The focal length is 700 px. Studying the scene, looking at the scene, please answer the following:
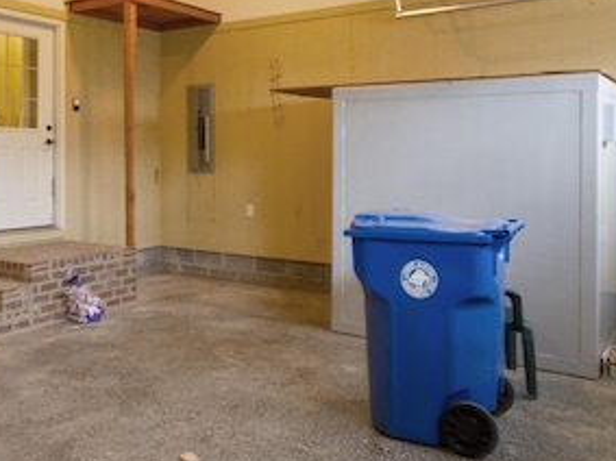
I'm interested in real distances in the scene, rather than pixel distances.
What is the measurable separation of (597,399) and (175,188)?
16.6ft

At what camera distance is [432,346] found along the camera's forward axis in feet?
10.4

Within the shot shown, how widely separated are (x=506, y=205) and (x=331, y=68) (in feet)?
9.30

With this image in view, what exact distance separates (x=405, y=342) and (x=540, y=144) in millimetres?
1898

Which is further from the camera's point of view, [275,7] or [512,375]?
[275,7]

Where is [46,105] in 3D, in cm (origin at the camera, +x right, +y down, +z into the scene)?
(-255, -122, 657)

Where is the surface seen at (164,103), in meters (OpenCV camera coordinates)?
(-1.66, -1.46, 7.90)

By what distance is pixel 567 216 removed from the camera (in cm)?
443

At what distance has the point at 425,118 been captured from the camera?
4845mm

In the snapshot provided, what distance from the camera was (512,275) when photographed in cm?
458

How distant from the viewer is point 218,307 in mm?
6143

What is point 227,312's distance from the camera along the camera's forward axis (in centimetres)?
598

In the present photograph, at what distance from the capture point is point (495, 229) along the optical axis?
10.4 ft

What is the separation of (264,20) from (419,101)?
9.54ft

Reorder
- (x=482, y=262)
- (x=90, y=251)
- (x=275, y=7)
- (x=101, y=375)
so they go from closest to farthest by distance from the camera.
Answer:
1. (x=482, y=262)
2. (x=101, y=375)
3. (x=90, y=251)
4. (x=275, y=7)

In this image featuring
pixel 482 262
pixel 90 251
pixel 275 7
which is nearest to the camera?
pixel 482 262

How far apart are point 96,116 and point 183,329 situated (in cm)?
289

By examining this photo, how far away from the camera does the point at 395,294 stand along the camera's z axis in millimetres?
3201

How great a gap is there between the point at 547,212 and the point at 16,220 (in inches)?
178

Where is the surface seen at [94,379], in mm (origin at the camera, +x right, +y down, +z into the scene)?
(-1274, 887, 4067)

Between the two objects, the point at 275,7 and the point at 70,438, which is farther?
the point at 275,7

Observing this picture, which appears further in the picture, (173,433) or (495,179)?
(495,179)

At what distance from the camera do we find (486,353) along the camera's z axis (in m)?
3.22
